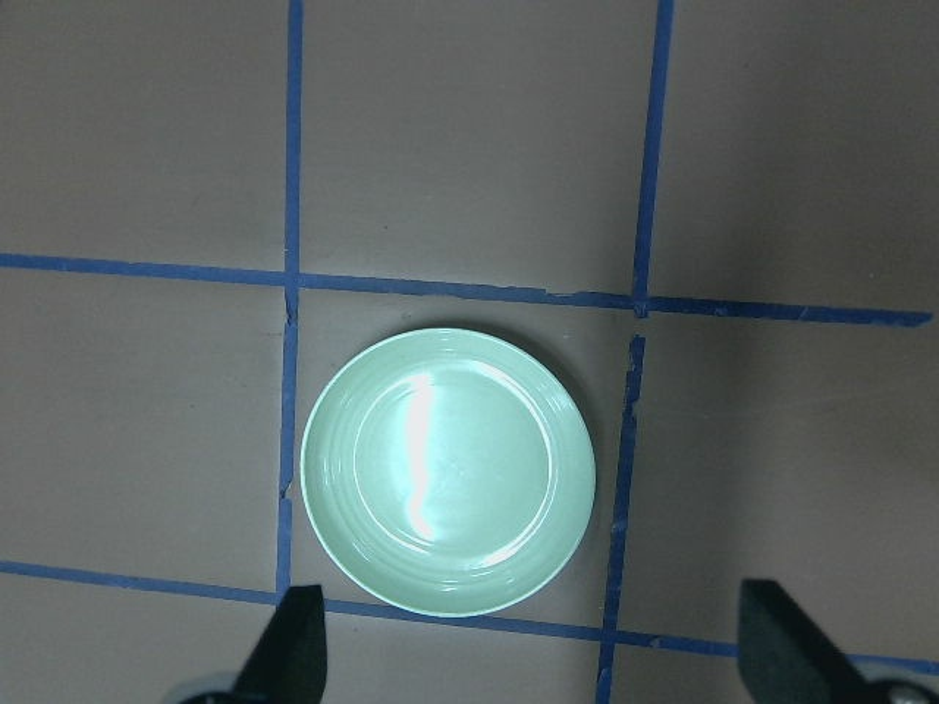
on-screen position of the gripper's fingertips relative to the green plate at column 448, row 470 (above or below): below
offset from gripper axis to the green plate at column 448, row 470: left by 3 cm / down by 6 cm
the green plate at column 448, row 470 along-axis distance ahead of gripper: 32 cm
